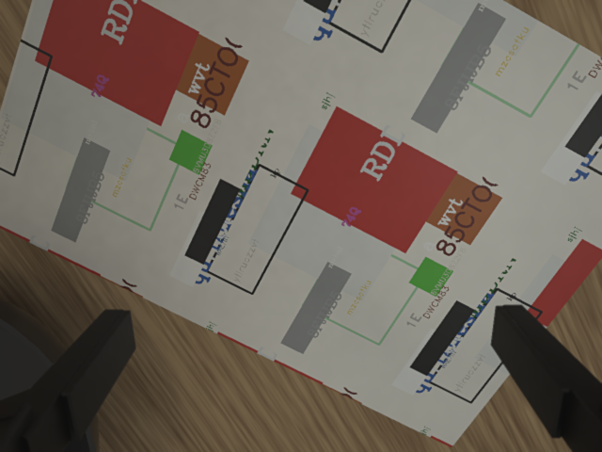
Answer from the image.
In camera coordinates, point 294,68 has a depth of 22 cm.
Looking at point 537,46 and point 405,317, the one further back is point 405,317.
Going straight from point 162,307 to point 537,46 covers 22 cm.
Looking at point 538,39 and point 371,333, the one further back is point 371,333.
From the viewpoint of this photo, point 175,94 is 22 cm away.
The depth of point 162,307 is 26 cm.
Point 175,94 and point 294,68 sit about 6 cm from each other.
